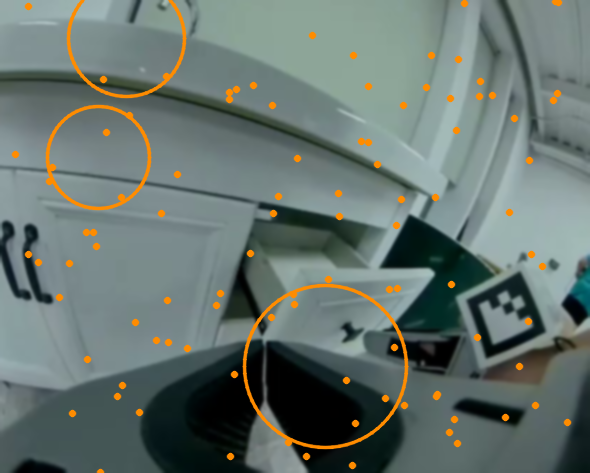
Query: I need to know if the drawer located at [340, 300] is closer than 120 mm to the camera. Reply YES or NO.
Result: NO
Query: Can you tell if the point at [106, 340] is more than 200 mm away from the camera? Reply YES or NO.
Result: YES
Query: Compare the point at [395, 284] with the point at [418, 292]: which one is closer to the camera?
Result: the point at [395, 284]
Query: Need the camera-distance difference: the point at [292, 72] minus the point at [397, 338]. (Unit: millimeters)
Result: 591 mm
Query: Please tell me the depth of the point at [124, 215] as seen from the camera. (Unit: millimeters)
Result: 197 mm
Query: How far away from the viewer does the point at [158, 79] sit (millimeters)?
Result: 130 mm
